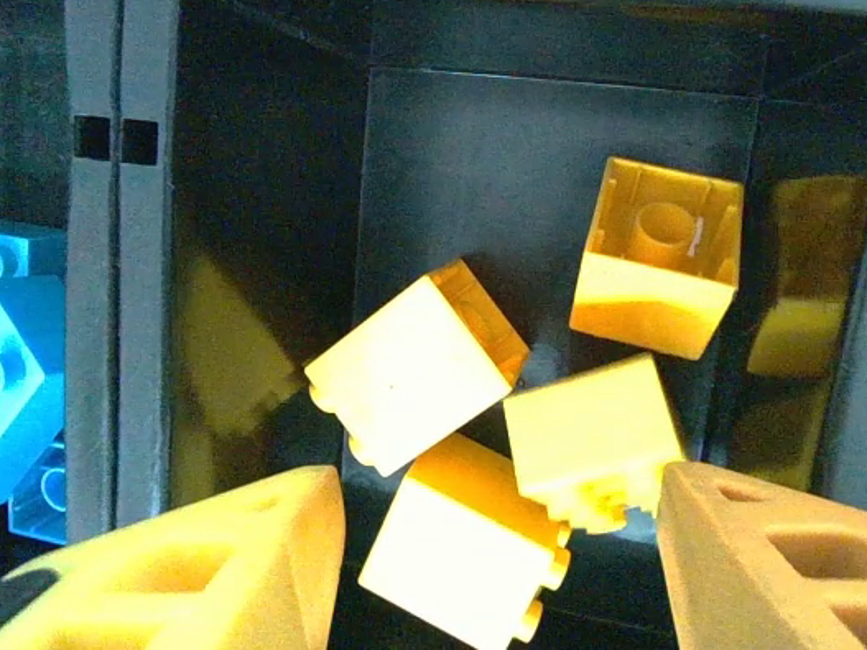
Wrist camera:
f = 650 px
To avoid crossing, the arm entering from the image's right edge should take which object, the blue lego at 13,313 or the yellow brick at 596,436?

the yellow brick

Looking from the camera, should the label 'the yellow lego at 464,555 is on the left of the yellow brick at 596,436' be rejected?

no

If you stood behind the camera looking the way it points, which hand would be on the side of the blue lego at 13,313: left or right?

left

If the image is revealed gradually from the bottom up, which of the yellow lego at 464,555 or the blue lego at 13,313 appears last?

the blue lego

